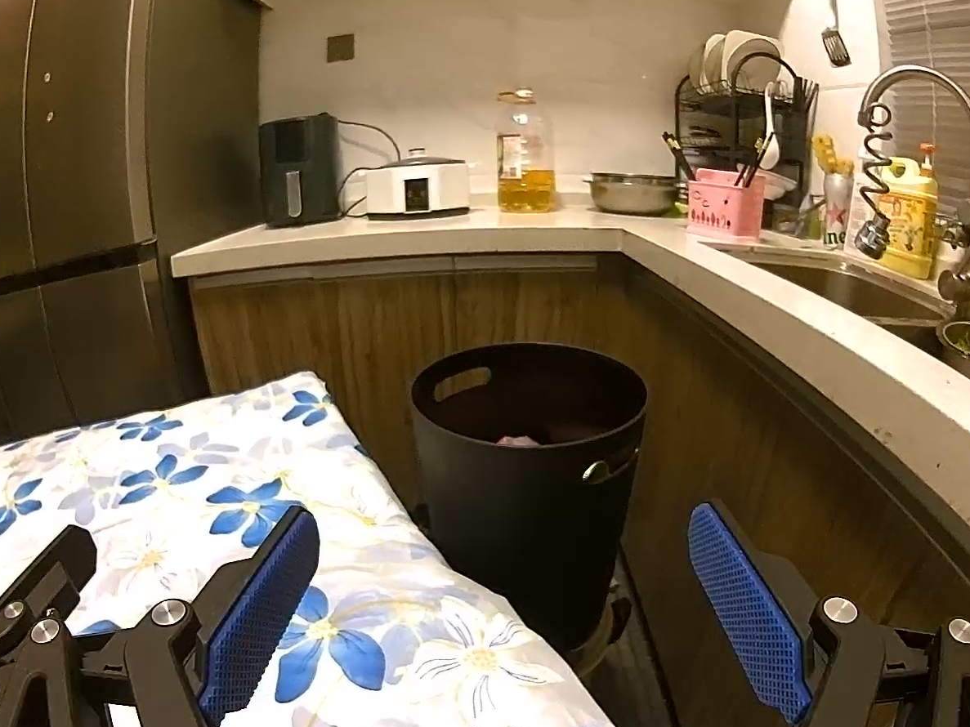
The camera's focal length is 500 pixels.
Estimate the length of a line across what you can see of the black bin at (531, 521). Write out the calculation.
Real span ~ 19.2 cm
Opposite edges: (420, 473), (626, 509)
Span in the image = sqrt((626 - 420)**2 + (509 - 473)**2) = 209 px
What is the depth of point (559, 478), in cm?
37.7
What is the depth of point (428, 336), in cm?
103.0
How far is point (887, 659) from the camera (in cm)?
5.5
